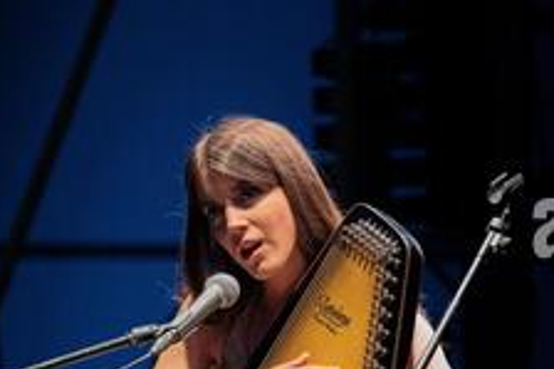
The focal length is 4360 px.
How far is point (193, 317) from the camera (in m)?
5.052
